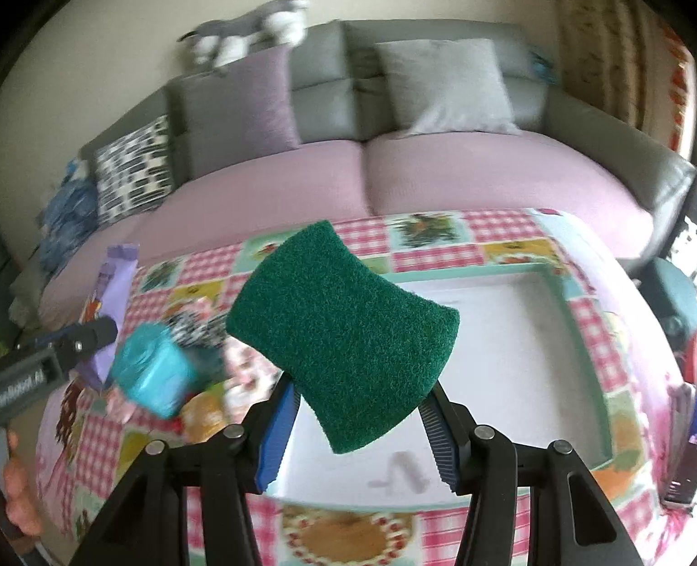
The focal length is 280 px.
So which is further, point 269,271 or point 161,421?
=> Point 161,421, I'd say.
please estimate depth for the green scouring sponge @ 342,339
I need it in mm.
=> Depth: 108 mm.
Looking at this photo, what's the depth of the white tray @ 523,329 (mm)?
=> Depth: 246 mm.
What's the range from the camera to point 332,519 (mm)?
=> It's about 165 mm away.
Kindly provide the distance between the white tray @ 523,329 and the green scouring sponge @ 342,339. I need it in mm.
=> Just about 231 mm.
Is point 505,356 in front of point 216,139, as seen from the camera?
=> yes
